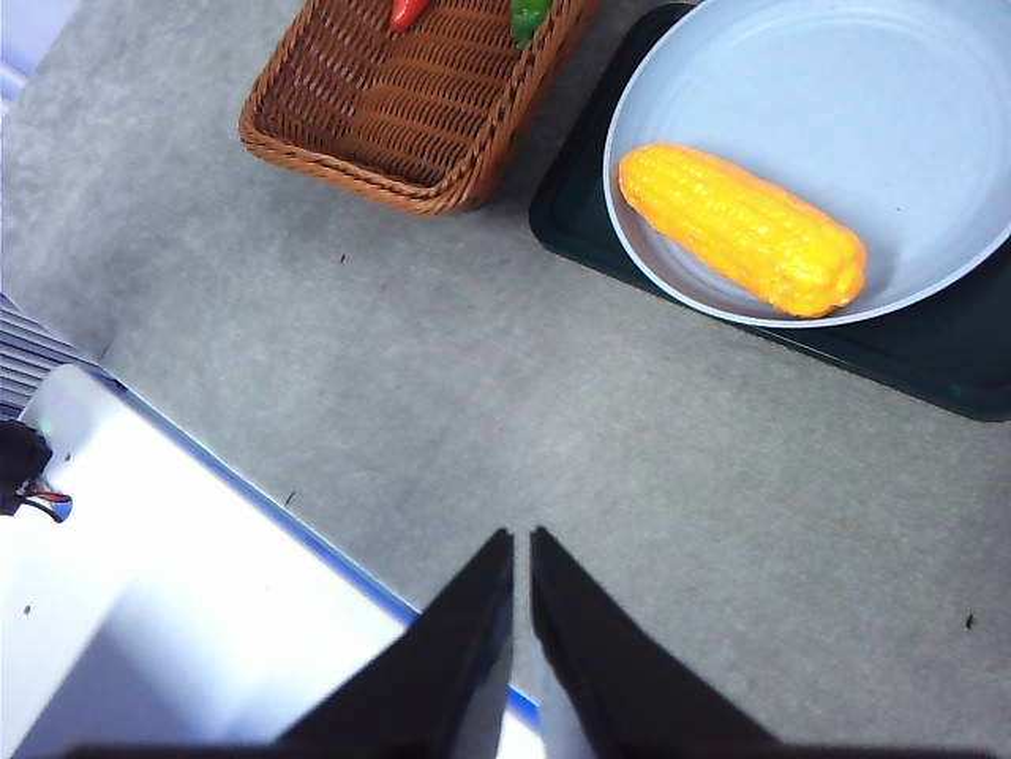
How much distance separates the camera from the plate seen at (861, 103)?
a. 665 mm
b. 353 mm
b.
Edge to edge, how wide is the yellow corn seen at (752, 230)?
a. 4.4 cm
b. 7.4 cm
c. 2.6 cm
a.
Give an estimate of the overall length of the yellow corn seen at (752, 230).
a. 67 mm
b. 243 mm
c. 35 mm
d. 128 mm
d.
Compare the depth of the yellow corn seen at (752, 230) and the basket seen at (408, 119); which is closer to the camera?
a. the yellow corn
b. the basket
a.
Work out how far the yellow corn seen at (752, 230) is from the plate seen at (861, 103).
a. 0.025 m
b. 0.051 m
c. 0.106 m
c.
